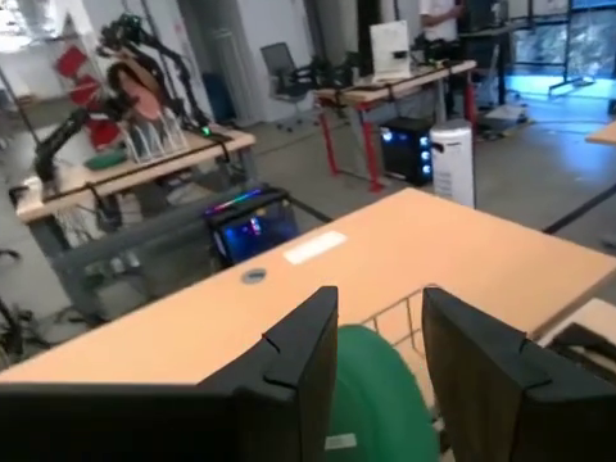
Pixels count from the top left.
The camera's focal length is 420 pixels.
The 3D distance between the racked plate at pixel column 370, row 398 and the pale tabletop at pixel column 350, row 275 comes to 0.65 m.
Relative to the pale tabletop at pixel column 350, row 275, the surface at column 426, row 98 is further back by 2.50 m.
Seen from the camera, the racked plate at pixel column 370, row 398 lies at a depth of 0.40 m.
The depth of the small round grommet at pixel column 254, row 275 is 1.17 m.
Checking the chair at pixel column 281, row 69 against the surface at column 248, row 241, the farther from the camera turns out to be the chair at pixel column 281, row 69.
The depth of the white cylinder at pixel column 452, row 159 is 1.52 m.
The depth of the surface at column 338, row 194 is 3.45 m.
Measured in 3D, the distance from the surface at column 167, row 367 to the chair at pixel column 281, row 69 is 4.40 m.
